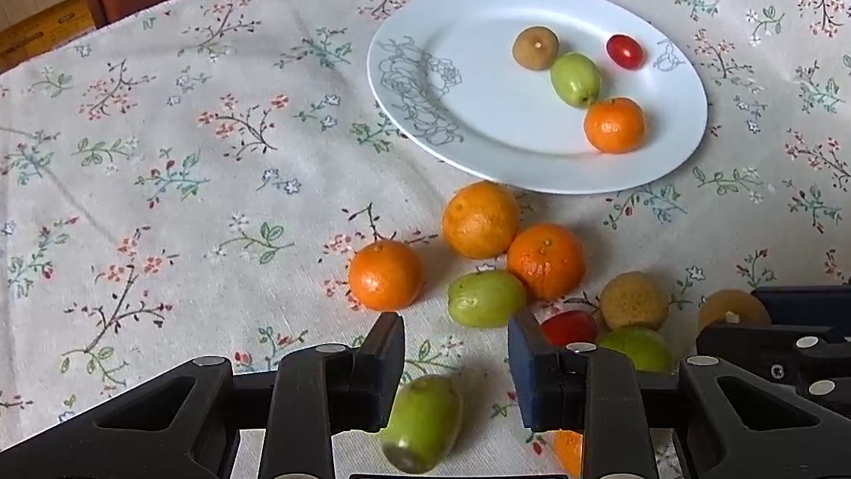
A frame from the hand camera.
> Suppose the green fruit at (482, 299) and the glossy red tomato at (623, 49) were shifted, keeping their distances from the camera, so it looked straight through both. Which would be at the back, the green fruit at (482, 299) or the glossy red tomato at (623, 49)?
the glossy red tomato
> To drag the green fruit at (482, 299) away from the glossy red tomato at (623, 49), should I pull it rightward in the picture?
no
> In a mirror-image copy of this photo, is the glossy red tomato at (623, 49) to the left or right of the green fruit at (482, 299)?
left
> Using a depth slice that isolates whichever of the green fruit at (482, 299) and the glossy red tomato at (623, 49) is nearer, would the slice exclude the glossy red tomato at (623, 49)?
yes
